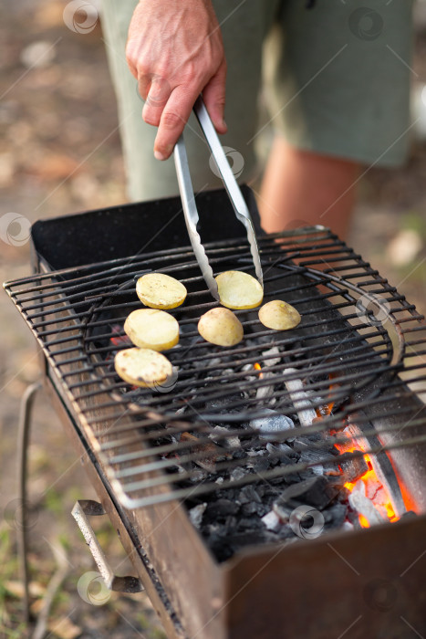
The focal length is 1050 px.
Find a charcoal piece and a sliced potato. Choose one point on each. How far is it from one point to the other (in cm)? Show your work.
Charcoal piece: at (309, 493), depth: about 91.7 cm
Sliced potato: at (142, 367), depth: about 95.6 cm
Offset in the image plane: about 18.4 cm
Depth offset = 95.6 - 91.7 = 3.9 cm
Distance = sqrt(offset in the image plane^2 + depth offset^2) = sqrt(18.4^2 + 3.9^2) = 18.8 cm
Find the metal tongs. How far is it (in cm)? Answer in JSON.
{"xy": [231, 193], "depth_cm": 103.5}
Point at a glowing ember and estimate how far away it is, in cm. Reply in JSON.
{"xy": [371, 490], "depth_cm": 97.8}
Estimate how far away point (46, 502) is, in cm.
140.8
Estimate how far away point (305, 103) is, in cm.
145.7
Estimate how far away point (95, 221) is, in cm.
118.6
